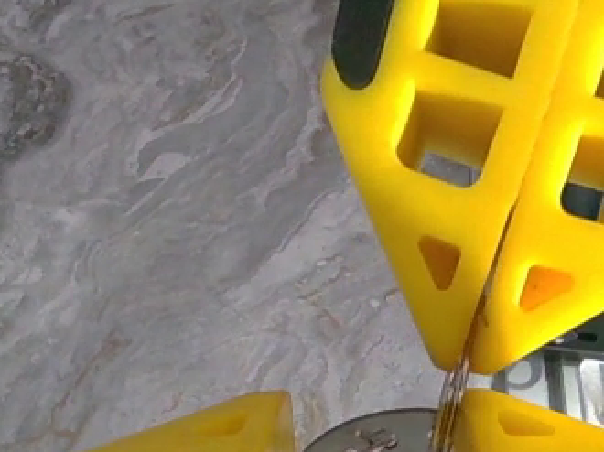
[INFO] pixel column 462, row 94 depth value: 0.08 m.
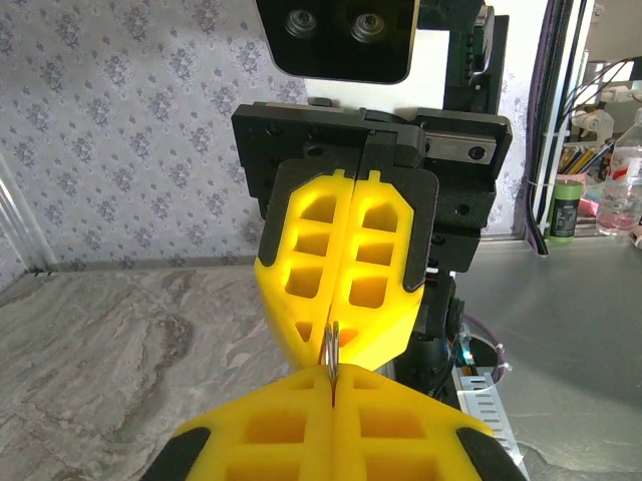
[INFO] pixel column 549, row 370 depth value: 0.49 m.
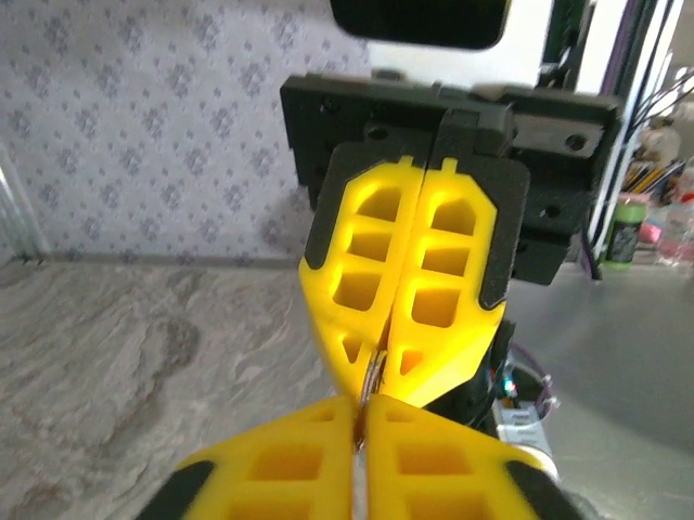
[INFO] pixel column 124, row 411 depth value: 0.47 m.
